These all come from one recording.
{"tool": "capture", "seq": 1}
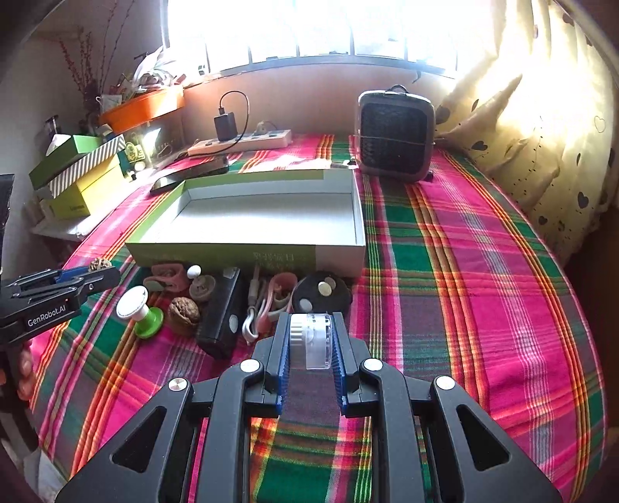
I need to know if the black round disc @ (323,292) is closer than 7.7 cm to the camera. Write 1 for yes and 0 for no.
0

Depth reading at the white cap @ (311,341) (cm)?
9.5 cm.

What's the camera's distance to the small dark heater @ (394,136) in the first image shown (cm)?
28.1 cm.

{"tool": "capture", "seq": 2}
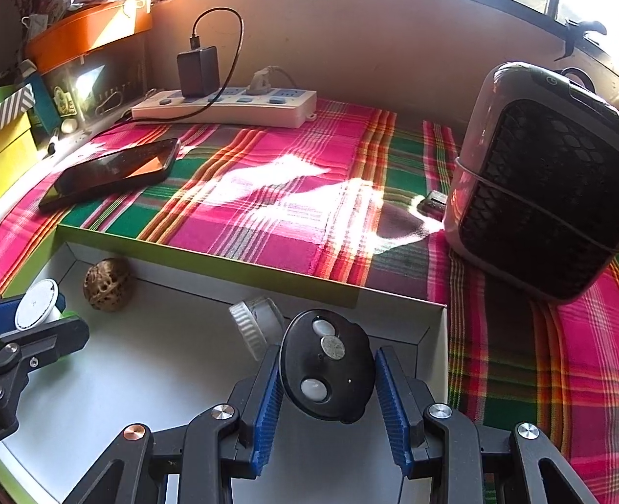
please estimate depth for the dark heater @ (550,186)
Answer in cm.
11.4 cm.

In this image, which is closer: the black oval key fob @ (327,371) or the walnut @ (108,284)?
The black oval key fob.

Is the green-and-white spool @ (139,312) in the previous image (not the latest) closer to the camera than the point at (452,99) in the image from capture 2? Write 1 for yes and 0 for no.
1

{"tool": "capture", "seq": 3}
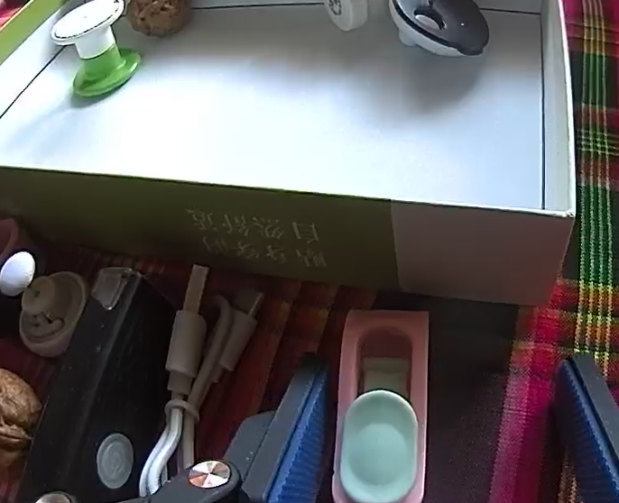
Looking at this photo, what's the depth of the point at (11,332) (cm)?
15.4 cm.

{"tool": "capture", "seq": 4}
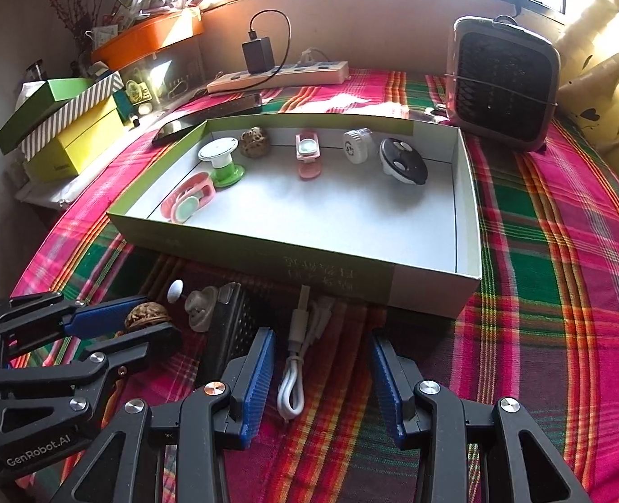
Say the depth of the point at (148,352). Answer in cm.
10.7 cm.

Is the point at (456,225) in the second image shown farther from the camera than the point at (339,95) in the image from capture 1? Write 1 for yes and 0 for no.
0

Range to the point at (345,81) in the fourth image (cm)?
38.8 cm.

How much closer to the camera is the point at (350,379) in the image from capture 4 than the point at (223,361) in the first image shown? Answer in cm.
3.4 cm.

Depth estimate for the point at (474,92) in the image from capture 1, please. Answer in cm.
33.9 cm.

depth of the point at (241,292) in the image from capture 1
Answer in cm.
17.1 cm.

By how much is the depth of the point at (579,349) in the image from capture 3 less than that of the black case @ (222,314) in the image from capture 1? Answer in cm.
2.7 cm.

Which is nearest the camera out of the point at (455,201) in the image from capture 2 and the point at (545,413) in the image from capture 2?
The point at (545,413) in the image from capture 2.

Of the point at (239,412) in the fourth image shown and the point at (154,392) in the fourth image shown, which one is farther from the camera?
The point at (154,392) in the fourth image shown.

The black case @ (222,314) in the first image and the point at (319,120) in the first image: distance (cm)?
57.9 cm.

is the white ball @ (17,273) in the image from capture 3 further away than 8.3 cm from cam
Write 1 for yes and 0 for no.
1

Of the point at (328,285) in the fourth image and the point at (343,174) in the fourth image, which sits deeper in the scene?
The point at (343,174) in the fourth image.

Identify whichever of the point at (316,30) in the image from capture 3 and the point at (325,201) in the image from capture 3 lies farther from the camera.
The point at (316,30) in the image from capture 3.

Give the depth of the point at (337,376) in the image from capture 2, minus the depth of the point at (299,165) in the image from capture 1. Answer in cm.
-27.5 cm.

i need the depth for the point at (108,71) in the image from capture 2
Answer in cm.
37.0 cm.

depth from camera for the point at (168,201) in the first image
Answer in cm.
26.9 cm.

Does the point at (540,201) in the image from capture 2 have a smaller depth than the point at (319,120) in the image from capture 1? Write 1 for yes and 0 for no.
1

